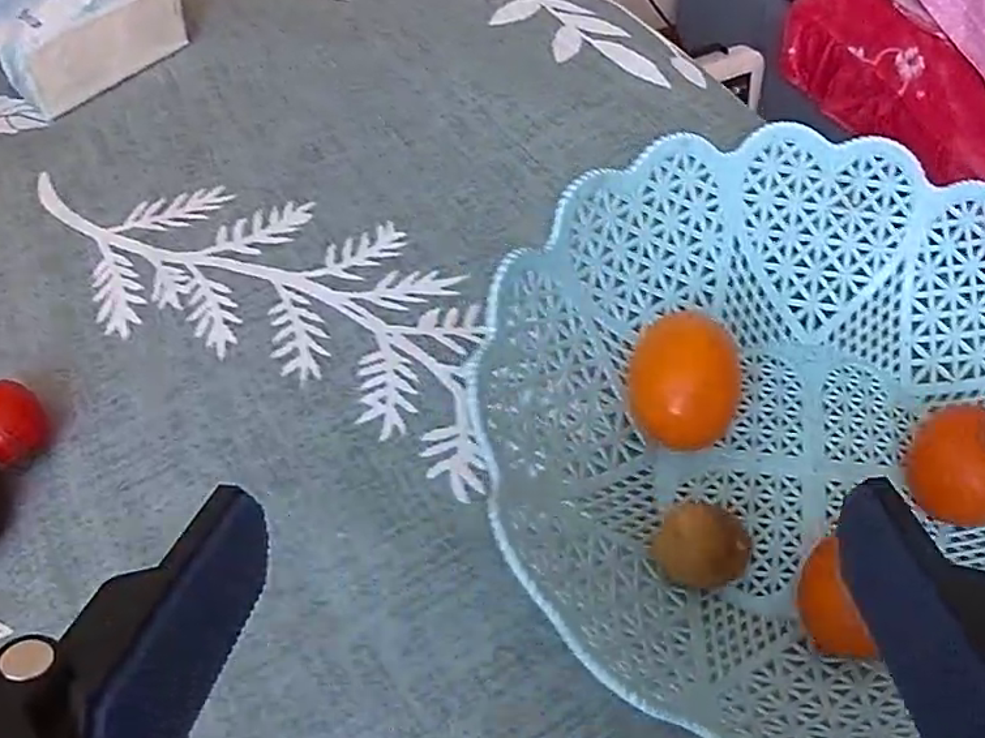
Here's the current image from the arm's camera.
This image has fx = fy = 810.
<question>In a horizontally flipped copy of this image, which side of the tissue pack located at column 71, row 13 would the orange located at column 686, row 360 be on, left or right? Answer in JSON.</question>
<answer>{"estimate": "left"}</answer>
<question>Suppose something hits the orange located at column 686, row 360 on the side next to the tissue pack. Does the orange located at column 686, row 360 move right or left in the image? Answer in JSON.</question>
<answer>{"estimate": "right"}</answer>
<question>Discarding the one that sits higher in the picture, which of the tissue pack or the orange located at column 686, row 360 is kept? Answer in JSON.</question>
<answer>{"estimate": "the orange"}</answer>
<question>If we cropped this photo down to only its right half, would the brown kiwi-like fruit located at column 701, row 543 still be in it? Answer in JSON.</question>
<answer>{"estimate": "yes"}</answer>
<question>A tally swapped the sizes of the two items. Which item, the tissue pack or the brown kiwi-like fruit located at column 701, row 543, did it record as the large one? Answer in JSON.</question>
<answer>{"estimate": "the brown kiwi-like fruit"}</answer>
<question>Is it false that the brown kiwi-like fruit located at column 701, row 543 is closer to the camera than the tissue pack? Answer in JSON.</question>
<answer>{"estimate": "no"}</answer>
